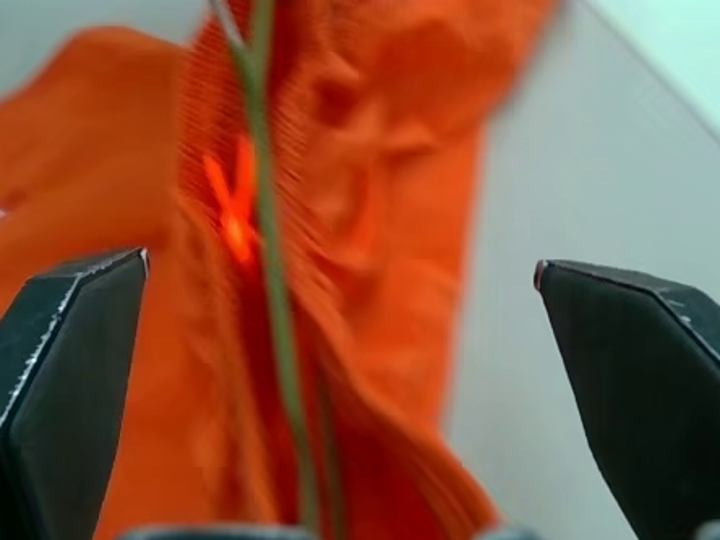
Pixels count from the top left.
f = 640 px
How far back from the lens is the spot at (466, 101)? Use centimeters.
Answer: about 31.1 centimetres
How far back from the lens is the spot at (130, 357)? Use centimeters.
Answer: about 9.3 centimetres
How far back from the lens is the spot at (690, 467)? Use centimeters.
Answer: about 7.3 centimetres
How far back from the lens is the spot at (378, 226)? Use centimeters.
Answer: about 26.5 centimetres
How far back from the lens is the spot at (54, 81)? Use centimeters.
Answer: about 31.2 centimetres
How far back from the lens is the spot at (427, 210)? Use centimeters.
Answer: about 28.5 centimetres
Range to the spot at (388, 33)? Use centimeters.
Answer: about 27.9 centimetres
